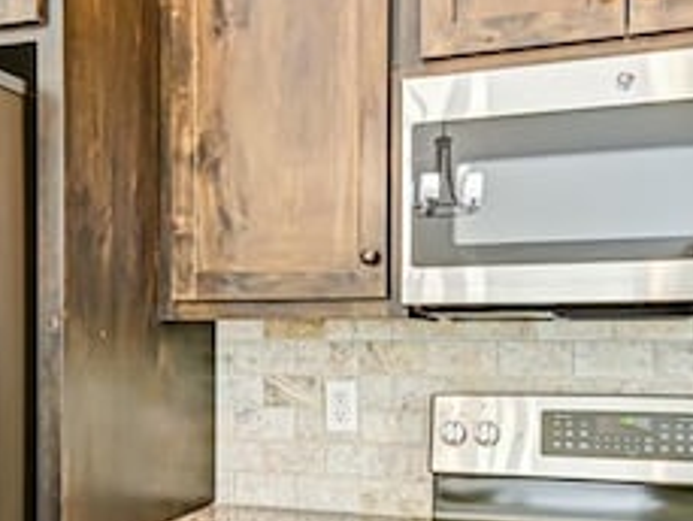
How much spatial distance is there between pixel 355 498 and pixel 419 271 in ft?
2.05

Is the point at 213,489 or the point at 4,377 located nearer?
the point at 4,377

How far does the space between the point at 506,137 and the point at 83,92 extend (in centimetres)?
74

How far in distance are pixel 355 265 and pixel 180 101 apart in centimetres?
49

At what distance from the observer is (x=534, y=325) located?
83.7 inches

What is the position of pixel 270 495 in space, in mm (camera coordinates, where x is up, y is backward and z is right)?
(-528, -2302, -171)

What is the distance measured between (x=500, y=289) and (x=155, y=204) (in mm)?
720

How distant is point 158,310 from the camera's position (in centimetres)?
208

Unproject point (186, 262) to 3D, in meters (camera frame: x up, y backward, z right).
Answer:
(-0.01, -2.07, -0.32)

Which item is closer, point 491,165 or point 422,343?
point 491,165

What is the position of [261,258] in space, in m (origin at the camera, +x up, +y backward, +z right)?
(0.00, -2.03, -0.17)

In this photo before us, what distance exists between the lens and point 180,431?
217 cm

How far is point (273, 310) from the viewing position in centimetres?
202

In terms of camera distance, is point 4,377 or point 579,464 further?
point 579,464

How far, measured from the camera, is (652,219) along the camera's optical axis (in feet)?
5.70

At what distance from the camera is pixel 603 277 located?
1.74 meters

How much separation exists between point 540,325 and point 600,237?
0.40 metres

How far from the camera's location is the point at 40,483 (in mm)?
1735

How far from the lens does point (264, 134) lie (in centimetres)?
204

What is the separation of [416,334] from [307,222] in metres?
0.39

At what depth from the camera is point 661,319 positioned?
2.00 metres
